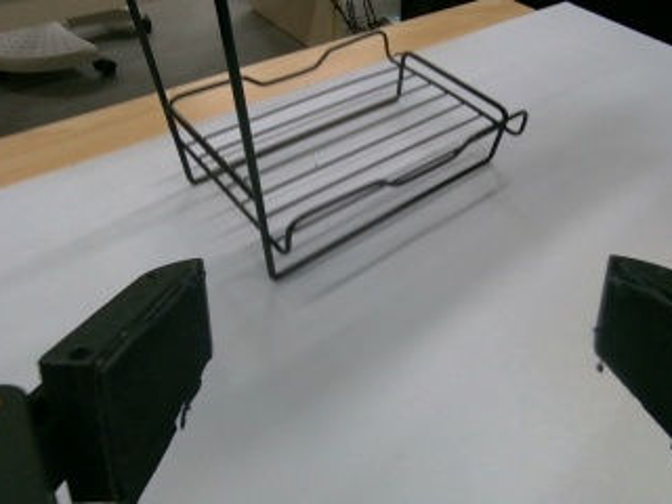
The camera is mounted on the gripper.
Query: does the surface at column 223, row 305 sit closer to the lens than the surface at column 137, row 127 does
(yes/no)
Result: yes
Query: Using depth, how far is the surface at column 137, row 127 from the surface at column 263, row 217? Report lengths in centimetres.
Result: 23.4 centimetres
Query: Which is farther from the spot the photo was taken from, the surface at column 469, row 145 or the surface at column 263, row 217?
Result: the surface at column 469, row 145
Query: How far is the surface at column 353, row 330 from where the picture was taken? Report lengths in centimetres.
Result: 24.7 centimetres
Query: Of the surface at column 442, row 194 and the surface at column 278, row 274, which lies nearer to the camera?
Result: the surface at column 278, row 274
